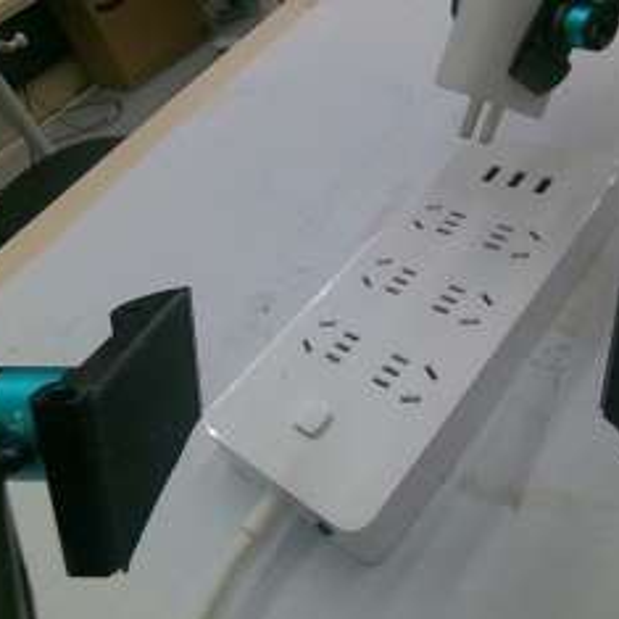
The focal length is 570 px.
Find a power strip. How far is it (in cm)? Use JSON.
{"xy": [349, 417], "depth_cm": 21.5}
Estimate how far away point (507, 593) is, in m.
0.19
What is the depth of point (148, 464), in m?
0.09
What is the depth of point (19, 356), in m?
0.34
